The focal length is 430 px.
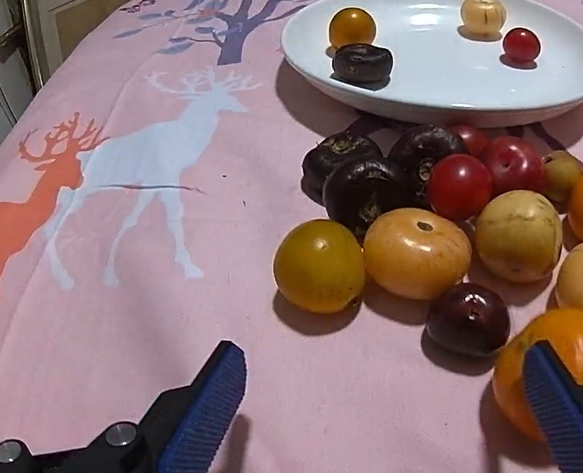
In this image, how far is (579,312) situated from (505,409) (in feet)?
0.13

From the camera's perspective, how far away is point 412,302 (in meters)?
0.18

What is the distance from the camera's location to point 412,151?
200mm

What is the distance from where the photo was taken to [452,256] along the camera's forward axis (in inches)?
6.23

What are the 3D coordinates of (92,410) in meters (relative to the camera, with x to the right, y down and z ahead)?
(-0.090, 0.073, 0.163)

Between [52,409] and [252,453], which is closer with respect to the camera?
[252,453]

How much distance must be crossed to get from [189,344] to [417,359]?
0.10 metres

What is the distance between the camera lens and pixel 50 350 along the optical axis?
0.19 m

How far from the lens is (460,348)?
145mm

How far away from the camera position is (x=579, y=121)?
0.792 ft

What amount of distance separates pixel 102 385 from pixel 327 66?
0.27 meters

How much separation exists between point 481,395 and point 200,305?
0.408ft

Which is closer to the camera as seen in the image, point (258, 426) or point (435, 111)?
point (258, 426)

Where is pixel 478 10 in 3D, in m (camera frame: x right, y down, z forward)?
(0.152, -0.197, 0.309)

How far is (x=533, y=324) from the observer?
4.76 inches

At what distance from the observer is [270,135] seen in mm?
275

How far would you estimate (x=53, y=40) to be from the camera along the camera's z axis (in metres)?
1.26

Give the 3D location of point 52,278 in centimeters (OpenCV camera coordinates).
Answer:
(-13.9, 2.3, 22.1)

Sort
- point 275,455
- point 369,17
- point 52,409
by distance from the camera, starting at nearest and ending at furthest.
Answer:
point 275,455, point 52,409, point 369,17

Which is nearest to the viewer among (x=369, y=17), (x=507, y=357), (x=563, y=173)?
(x=507, y=357)

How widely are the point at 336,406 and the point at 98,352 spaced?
112mm

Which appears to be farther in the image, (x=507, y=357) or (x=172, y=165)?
(x=172, y=165)

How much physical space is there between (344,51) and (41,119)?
288 mm
